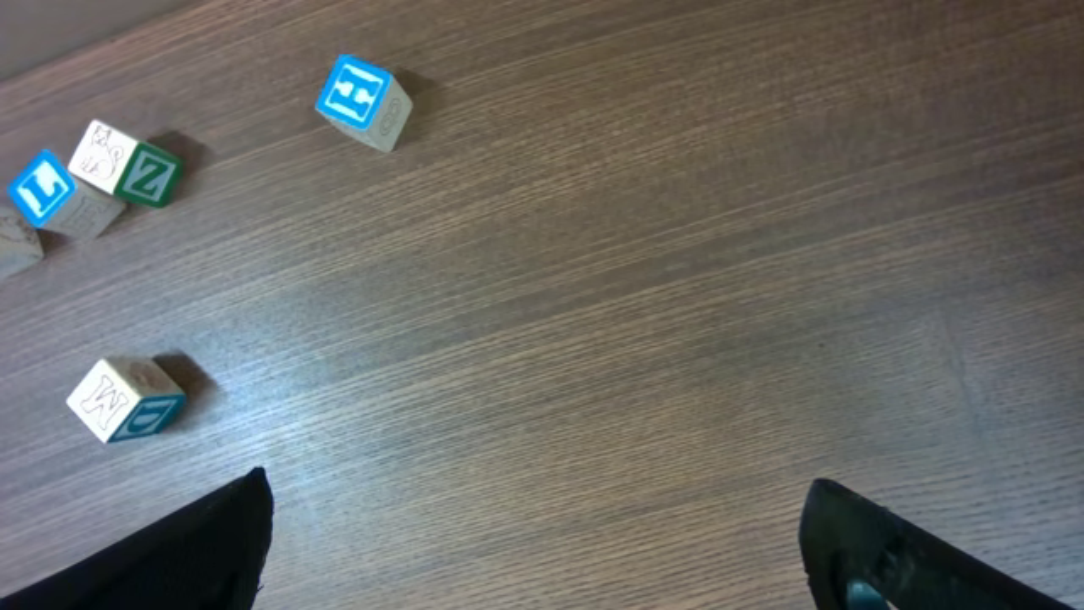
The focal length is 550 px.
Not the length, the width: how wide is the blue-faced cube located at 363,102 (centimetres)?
Roughly 4.0 centimetres

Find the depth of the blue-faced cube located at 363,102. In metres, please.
Roughly 0.259 metres

